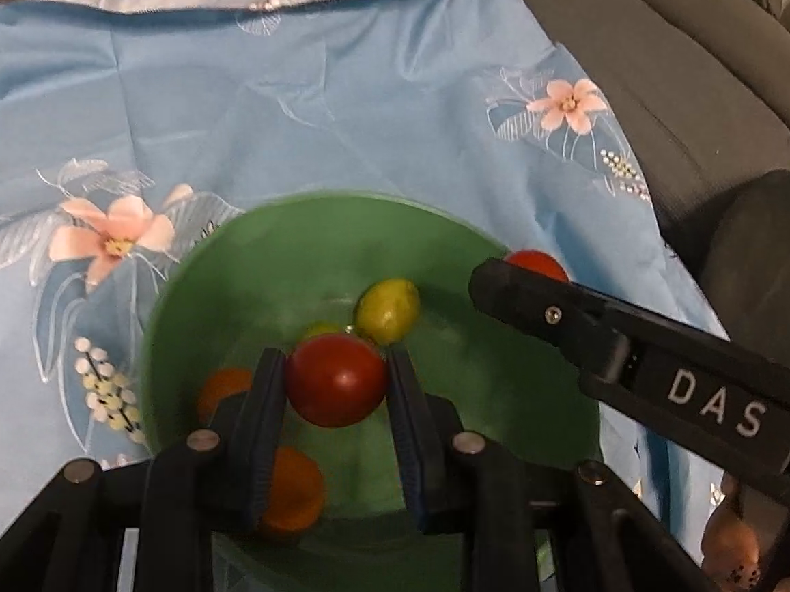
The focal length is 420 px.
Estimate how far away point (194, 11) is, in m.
0.420
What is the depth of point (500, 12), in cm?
53.1
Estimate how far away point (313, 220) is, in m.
0.226
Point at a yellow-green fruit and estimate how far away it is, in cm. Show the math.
Pixel: (386, 311)
Opposite edges: (363, 294), (413, 323)
Apparent span = sqrt((413 - 363)^2 + (323 - 294)^2) = 58 px
Physical span: about 3.4 cm
Depth = focal length * physical span / apparent span = 420 * 3.4 / 58 = 24.6 cm
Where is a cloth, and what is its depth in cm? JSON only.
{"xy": [147, 117], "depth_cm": 34.9}
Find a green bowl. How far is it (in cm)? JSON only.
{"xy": [288, 265], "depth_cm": 23.2}
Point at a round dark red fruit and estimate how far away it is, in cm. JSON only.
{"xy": [333, 373], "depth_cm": 10.8}
